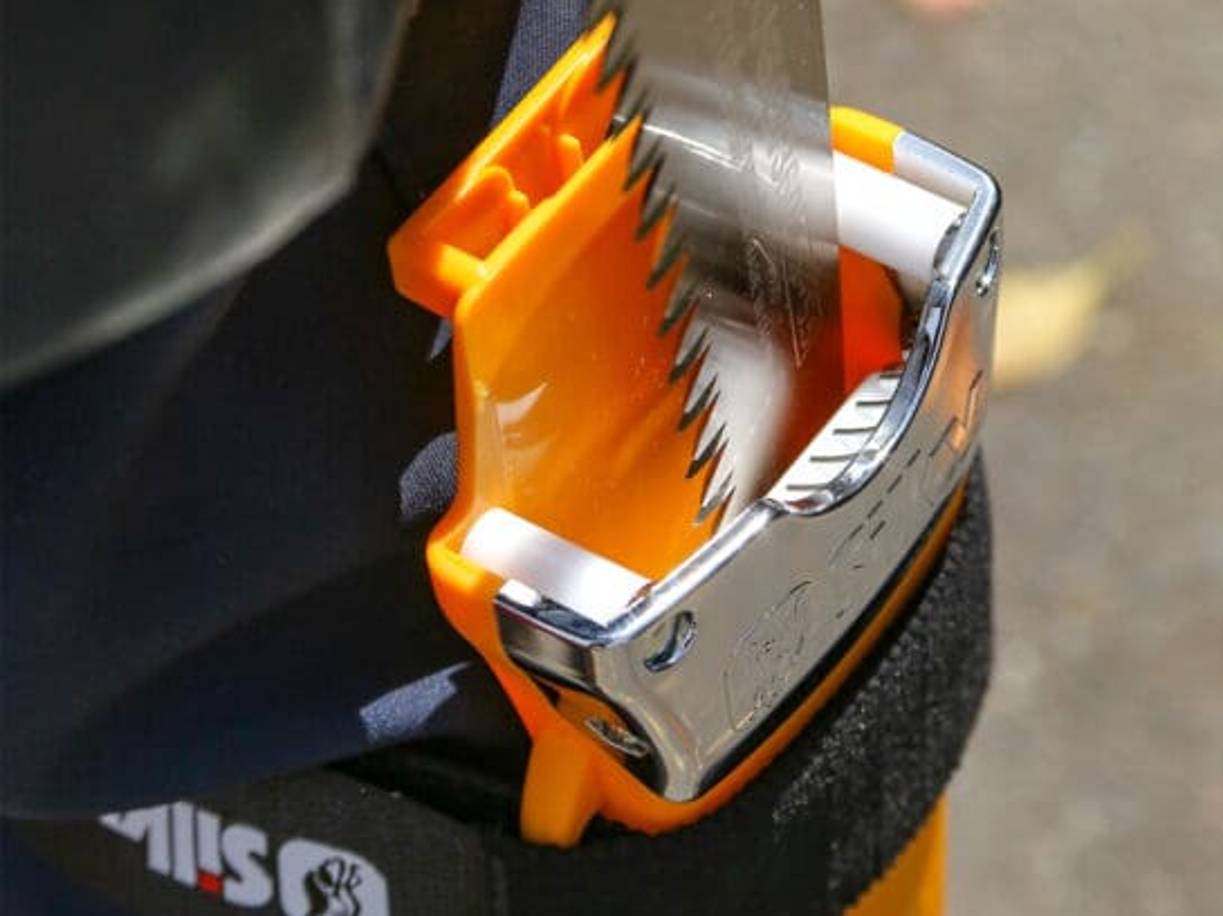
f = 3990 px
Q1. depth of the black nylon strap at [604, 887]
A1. ~23.4 inches

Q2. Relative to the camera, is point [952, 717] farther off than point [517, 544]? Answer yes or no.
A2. yes

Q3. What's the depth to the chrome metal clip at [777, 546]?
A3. ~22.0 inches

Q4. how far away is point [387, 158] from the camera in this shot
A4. ~21.7 inches

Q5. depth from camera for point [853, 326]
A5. ~23.9 inches

